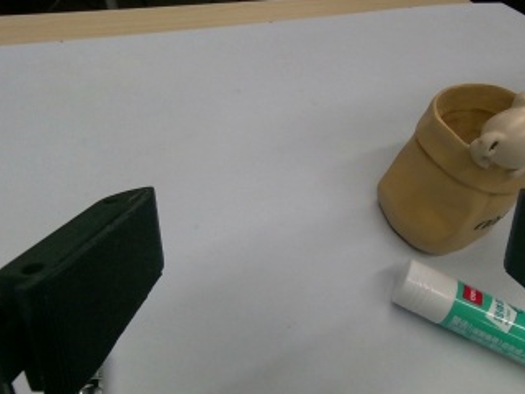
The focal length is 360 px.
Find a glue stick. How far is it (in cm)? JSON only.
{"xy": [461, 307], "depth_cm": 17.7}
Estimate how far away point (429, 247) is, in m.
0.21
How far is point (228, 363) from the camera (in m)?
0.16
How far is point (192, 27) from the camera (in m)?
0.39
